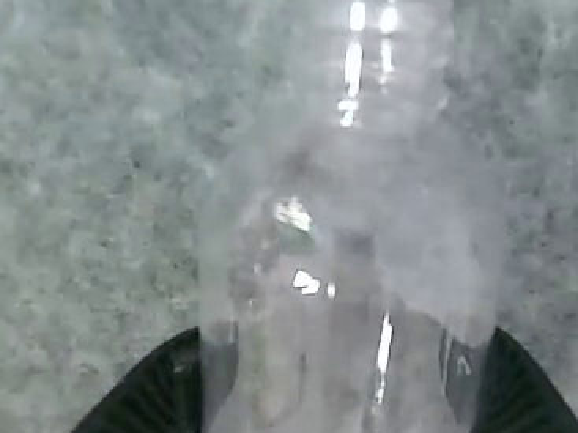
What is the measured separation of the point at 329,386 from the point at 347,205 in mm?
32

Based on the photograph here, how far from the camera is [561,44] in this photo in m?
0.112

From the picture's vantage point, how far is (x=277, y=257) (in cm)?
11.5

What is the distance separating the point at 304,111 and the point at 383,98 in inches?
0.48

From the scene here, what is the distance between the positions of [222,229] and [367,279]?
0.026 metres

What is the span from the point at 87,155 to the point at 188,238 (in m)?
0.022

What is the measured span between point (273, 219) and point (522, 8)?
0.052 metres

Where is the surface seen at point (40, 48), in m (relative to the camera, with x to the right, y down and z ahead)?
(-0.039, -0.027, 0.118)

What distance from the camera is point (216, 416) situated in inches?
4.85

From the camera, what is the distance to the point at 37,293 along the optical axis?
0.441ft

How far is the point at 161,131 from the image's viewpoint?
122 mm

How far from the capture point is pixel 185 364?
0.389 ft

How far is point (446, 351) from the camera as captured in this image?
0.393ft

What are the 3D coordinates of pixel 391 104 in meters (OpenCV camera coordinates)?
(0.015, -0.017, 0.106)

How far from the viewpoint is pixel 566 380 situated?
0.135m

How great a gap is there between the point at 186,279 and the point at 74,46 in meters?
0.043

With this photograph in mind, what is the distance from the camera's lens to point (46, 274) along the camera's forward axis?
0.133 metres

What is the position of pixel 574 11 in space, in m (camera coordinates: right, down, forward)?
(0.045, -0.033, 0.110)
